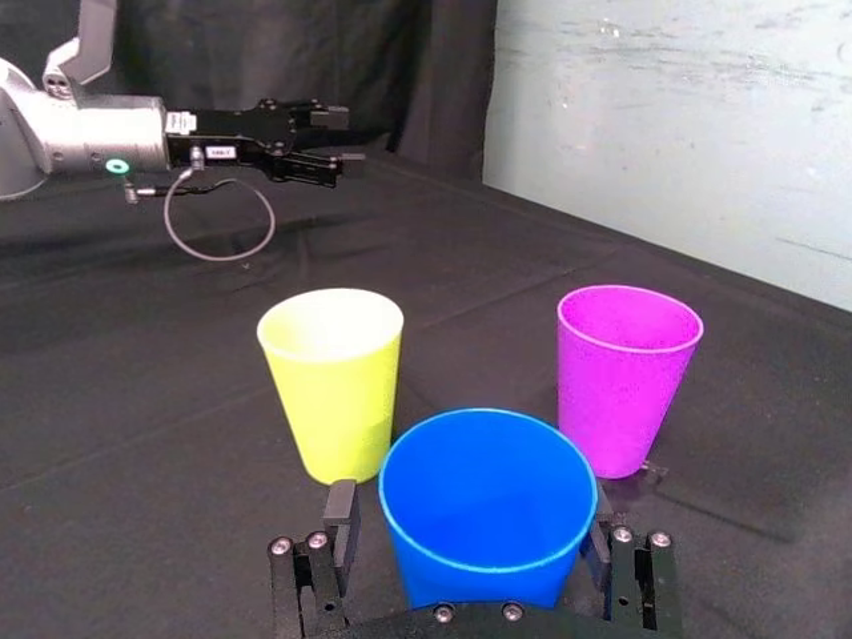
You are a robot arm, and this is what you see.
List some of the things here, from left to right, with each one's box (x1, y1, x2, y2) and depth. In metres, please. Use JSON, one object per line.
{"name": "yellow plastic cup", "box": [257, 288, 403, 485], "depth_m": 0.261}
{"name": "purple plastic cup", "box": [558, 285, 704, 479], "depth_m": 0.212}

